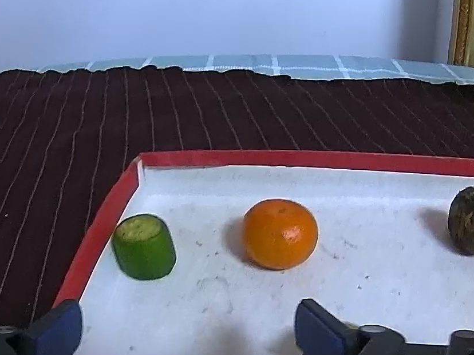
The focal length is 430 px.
To end up at the tray at (198, 346), should the orange at (280, 229) be nudged left or right?
left
In the image, is the tray at (198, 346) down or up with respect to the orange at (280, 229)?
down
Does the orange at (280, 229) have a width smaller than 2.9 cm? Return a boolean.
false
